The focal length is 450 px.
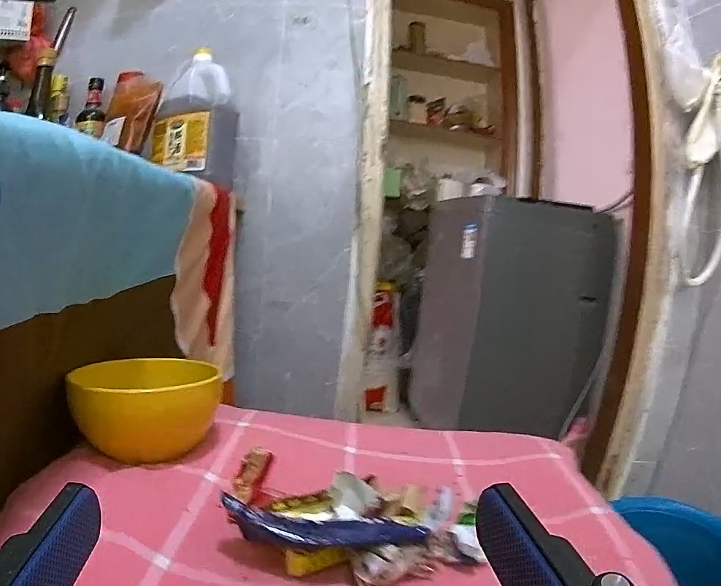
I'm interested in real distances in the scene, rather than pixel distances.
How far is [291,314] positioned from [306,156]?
29.2cm

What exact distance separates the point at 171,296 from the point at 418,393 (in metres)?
1.28

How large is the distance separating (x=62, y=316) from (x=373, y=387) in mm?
1558

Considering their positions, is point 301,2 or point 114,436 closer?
point 114,436

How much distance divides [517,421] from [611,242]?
2.099 feet

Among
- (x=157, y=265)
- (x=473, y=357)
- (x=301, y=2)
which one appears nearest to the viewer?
(x=157, y=265)

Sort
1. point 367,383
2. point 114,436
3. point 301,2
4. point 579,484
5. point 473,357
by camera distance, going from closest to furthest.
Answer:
1. point 114,436
2. point 579,484
3. point 301,2
4. point 473,357
5. point 367,383

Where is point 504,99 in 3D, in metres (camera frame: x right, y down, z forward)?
(0.736, -0.963, 1.994)

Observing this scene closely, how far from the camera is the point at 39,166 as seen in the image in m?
0.17

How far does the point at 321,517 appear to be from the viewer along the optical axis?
25.4cm

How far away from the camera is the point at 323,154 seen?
2.582ft

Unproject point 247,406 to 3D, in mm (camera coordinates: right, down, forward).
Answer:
(-217, 220, 828)

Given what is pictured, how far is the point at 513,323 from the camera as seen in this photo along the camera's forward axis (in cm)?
124.8

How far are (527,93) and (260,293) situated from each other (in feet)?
5.91

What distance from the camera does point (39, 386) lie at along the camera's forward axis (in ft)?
0.81

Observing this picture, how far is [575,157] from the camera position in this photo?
5.214 ft

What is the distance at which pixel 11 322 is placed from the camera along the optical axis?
0.19 meters

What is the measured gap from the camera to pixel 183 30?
2.381 feet

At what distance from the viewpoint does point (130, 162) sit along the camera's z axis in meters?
0.29

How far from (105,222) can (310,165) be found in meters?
0.55

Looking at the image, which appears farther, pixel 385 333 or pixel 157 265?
pixel 385 333

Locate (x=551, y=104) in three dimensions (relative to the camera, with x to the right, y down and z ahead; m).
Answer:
(0.876, -0.858, 1.758)

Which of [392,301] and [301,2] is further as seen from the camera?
[392,301]
